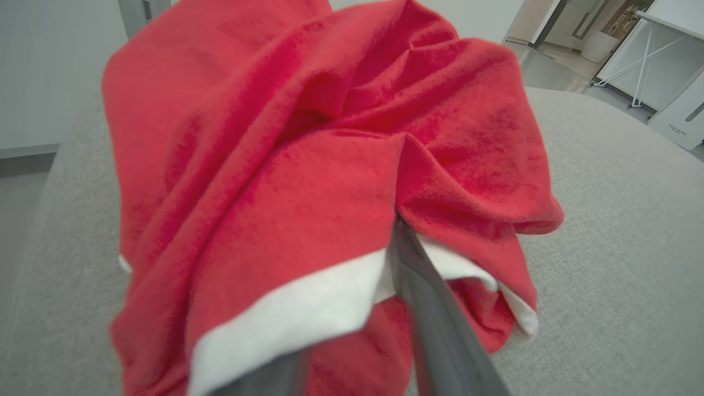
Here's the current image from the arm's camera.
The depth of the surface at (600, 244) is 20.8cm.
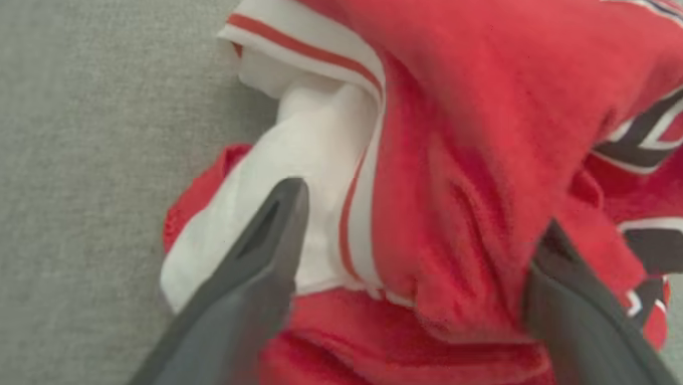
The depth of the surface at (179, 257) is 12.2cm.
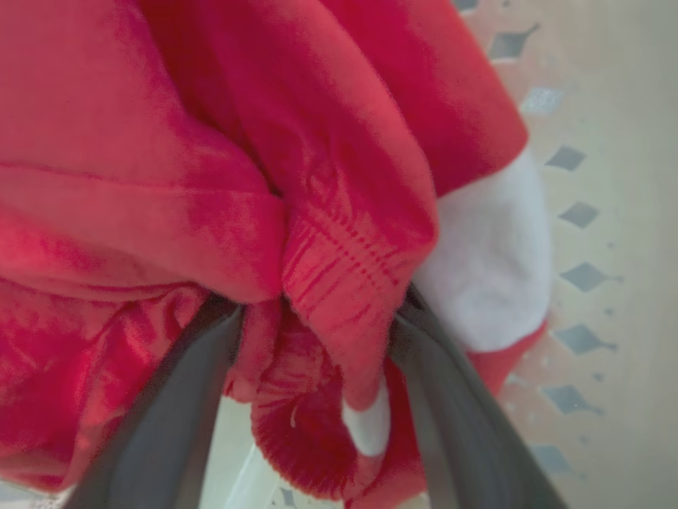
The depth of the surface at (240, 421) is 14.8cm.
